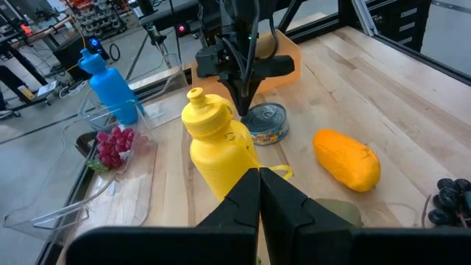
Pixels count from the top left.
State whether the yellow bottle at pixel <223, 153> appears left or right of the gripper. Left.
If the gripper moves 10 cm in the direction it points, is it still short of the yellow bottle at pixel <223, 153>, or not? Yes.
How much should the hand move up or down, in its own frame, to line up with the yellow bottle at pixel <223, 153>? Down 4.7 cm.
